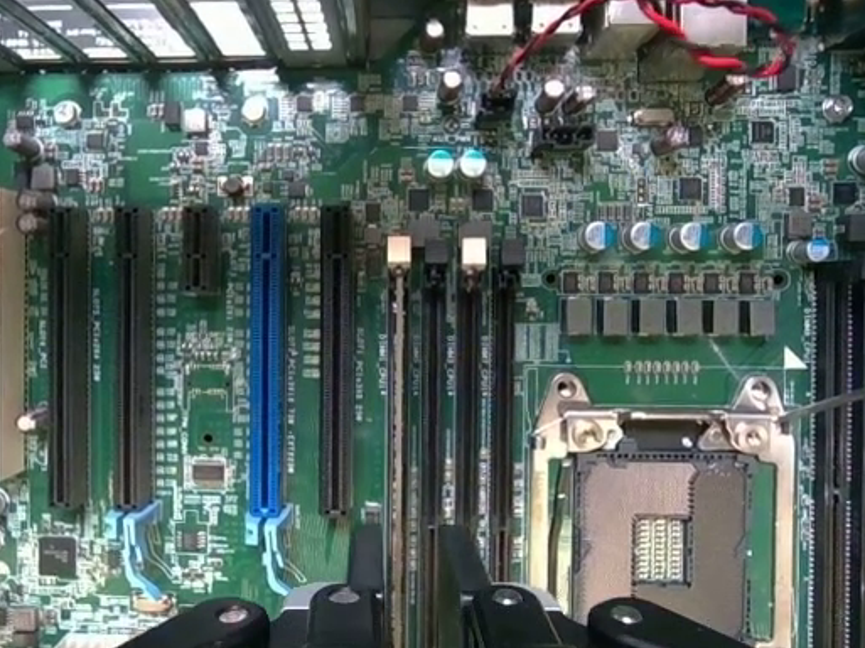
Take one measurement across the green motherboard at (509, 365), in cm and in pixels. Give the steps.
Physical size ≈ 23.9 cm
Edge pixels: (24, 394), (821, 347)
Size in pixels = √((821 - 24)² + (394 - 347)²) = 798 px
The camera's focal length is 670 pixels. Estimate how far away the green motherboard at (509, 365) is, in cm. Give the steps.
Depth = focal length × physical size / size in pixels = 670 × 23.9 / 798 = 20.1 cm
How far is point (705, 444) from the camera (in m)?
0.193
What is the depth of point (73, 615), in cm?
20.5
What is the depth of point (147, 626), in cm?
20.3
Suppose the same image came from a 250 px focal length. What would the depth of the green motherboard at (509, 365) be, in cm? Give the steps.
Depth = focal length × physical size / size in pixels = 250 × 23.9 / 798 = 7.5 cm
